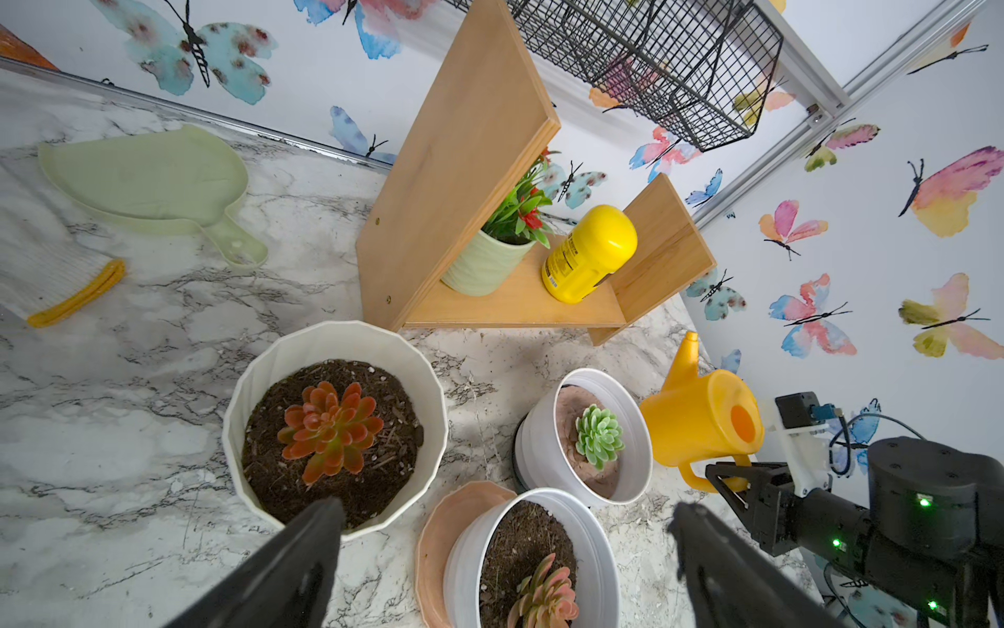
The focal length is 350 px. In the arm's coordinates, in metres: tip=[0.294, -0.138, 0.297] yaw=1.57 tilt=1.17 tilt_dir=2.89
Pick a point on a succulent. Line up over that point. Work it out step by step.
Succulent: pixel (329, 428)
Spot straight below the gripper: (337, 574)
Gap right in the image ≈ -0.041 m
Gap up in the image ≈ 0.073 m
Image right, in the arm's axes = (cos(yaw), sin(yaw)) = (cos(1.57), sin(1.57)) = (0.001, 1.000)
Image up, in the arm's axes = (-sin(yaw), cos(yaw)) = (-1.000, 0.001)
Move = gap right × image right + gap up × image up = -0.041 × (0.001, 1.000) + 0.073 × (-1.000, 0.001) = (-0.073, -0.041) m
Target = tip + move = (0.294, -0.138) + (-0.073, -0.041) = (0.221, -0.179) m
Distance to move = √((-0.073)² + (-0.041)²) = 0.084 m
Lined up before the move (within 0.02 m)? 0.084 ≥ 0.02, so no
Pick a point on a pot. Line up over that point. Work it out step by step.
Pot: pixel (332, 338)
Spot straight below the gripper: (337, 574)
Gap right in the image ≈ -0.057 m
Gap up in the image ≈ 0.137 m
Image right, in the arm's axes = (cos(yaw), sin(yaw)) = (cos(1.57), sin(1.57)) = (0.001, 1.000)
Image up, in the arm's axes = (-sin(yaw), cos(yaw)) = (-1.000, 0.001)
Move = gap right × image right + gap up × image up = -0.057 × (0.001, 1.000) + 0.137 × (-1.000, 0.001) = (-0.137, -0.057) m
Target = tip + move = (0.294, -0.138) + (-0.137, -0.057) = (0.157, -0.195) m
Distance to move = √((-0.137)² + (-0.057)²) = 0.148 m
Lined up before the move (within 0.02 m)? 0.148 ≥ 0.02, so no
